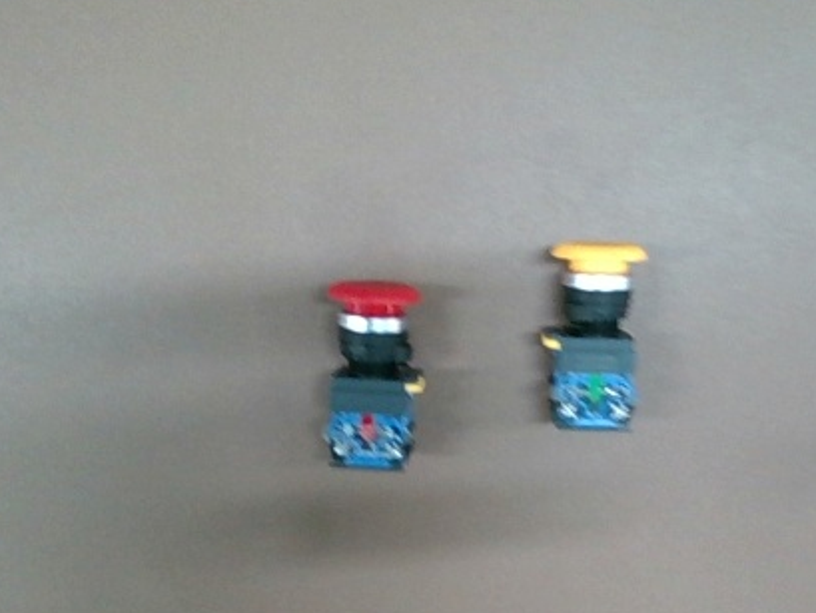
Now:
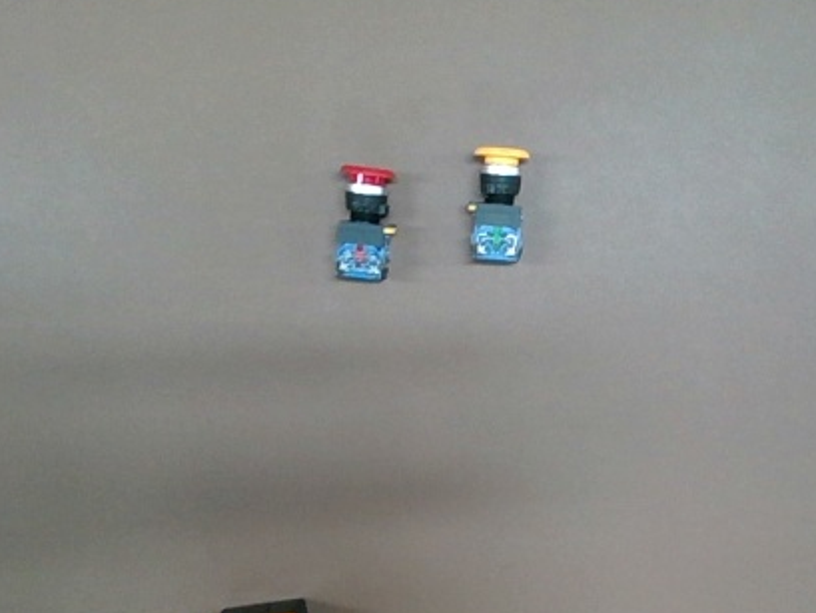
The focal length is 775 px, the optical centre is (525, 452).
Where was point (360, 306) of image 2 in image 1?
[370, 503]
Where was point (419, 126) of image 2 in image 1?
[456, 212]
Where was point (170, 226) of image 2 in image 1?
[52, 394]
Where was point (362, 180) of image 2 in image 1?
[365, 311]
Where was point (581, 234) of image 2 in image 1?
[723, 369]
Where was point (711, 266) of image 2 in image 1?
out of view
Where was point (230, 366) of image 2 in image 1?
[168, 602]
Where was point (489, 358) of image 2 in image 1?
[581, 566]
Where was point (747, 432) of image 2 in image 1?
out of view
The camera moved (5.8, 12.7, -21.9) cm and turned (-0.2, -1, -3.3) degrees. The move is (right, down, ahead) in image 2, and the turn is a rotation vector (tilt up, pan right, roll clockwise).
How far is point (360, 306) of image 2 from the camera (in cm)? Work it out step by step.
In image 1: (370, 503)
Lens distortion: small
With the camera's turn undone = (370, 503) rotated by (0.2, 1, 3.3) degrees = (381, 492)
Parallax in y = 492 - 306 = 186 px
Pixels from centre = 492 - 452 = 40 px
Depth = (focal length · move down - pixels from centre · move ahead) / parallax = (775 · 12.7 - 40 · (-21.9)) / 186 = (9842.5 - (-876)) / 186 = 10718.5 / 186 = 57.6 cm
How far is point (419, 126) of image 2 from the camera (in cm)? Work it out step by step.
In image 1: (456, 212)
Lens distortion: small
With the camera's turn undone = (456, 212) rotated by (0.2, 1, 3.3) degrees = (484, 206)
Parallax in y = 206 - 126 = 80 px
Pixels from centre = 206 - 452 = -246 px
Depth = (focal length · move down - pixels from centre · move ahead) / parallax = (775 · 12.7 - (-246) · (-21.9)) / 80 = (9842.5 - 5387.4) / 80 = 4455.1 / 80 = 55.7 cm
